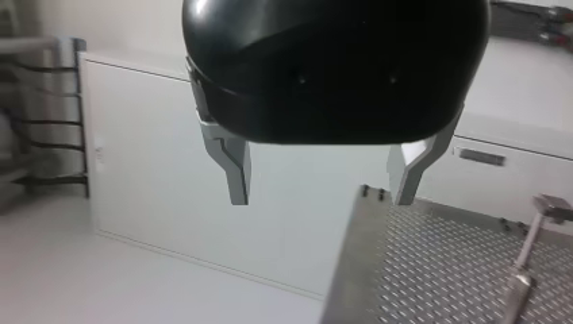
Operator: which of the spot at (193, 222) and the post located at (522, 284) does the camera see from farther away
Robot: The spot at (193, 222)
